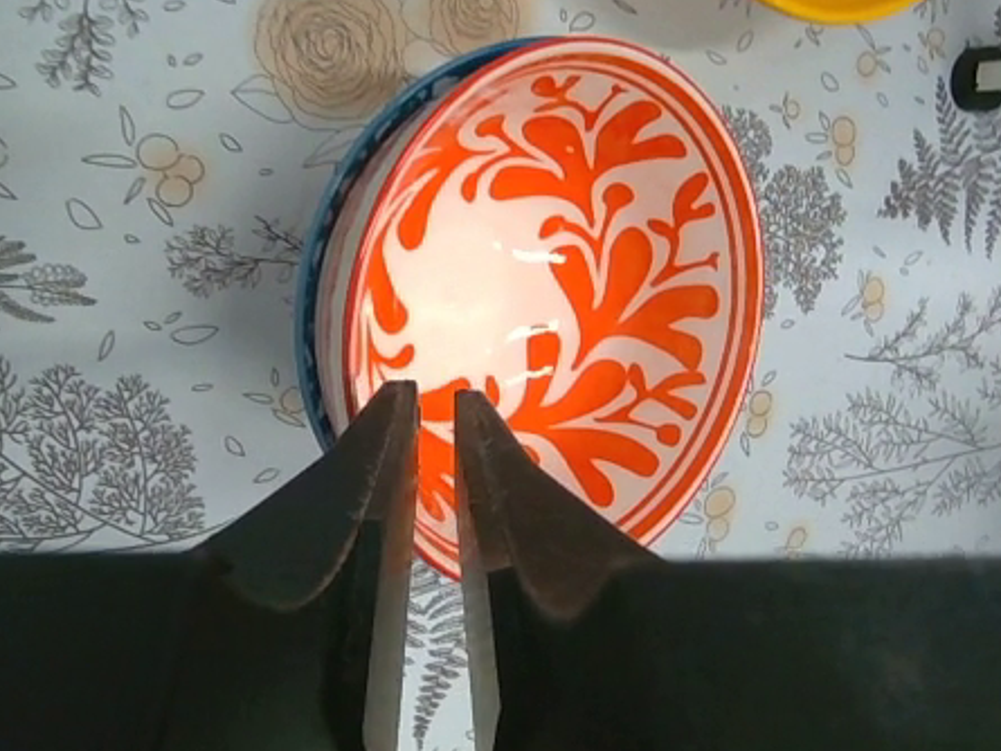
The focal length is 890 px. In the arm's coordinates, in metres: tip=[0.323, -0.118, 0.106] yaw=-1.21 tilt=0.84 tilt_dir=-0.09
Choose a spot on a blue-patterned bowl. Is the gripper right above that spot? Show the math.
Blue-patterned bowl: pixel (347, 201)
Where the gripper would land: (286, 321)
Gap right in the picture ≈ -0.005 m, after correcting for the viewing angle (in raw pixels, the point is right of the landing spot)
Gap up in the picture ≈ 0.033 m
Picture right, in the arm's axes = (cos(yaw), sin(yaw)) = (cos(-1.21), sin(-1.21)) = (0.353, -0.936)
Picture up, in the arm's axes = (-sin(yaw), cos(yaw)) = (0.936, 0.353)
Move = gap right × picture right + gap up × picture up = -0.005 × (0.353, -0.936) + 0.033 × (0.936, 0.353) = (0.029, 0.016) m
New position = tip + move = (0.323, -0.118) + (0.029, 0.016) = (0.352, -0.102) m
Length of the move = √(0.029² + 0.016²) = 0.033 m
Lined up (within 0.02 m)? 0.033 ≥ 0.02, so no
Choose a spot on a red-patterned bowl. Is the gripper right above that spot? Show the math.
Red-patterned bowl: pixel (561, 261)
Where the gripper would land: (286, 321)
Gap right in the picture ≈ 0.061 m
Gap up in the picture ≈ 0.017 m
Picture right, in the arm's axes = (cos(yaw), sin(yaw)) = (cos(-1.21), sin(-1.21)) = (0.353, -0.936)
Picture up, in the arm's axes = (-sin(yaw), cos(yaw)) = (0.936, 0.353)
Move = gap right × picture right + gap up × picture up = 0.061 × (0.353, -0.936) + 0.017 × (0.936, 0.353) = (0.037, -0.051) m
New position = tip + move = (0.323, -0.118) + (0.037, -0.051) = (0.360, -0.169) m
Length of the move = √(0.037² + (-0.051)²) = 0.063 m
Lined up (within 0.02 m)? 0.063 ≥ 0.02, so no
